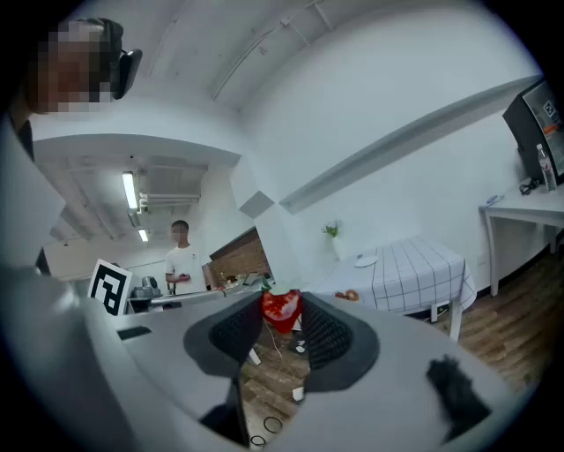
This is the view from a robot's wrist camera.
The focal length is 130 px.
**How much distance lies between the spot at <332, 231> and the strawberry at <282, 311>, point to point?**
The distance is about 39.4 inches.

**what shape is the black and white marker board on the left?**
It's square.

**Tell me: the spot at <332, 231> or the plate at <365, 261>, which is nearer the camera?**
That's the plate.

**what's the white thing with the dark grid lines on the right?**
It's a checked tablecloth draped over a table.

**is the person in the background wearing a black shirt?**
No, it's white.

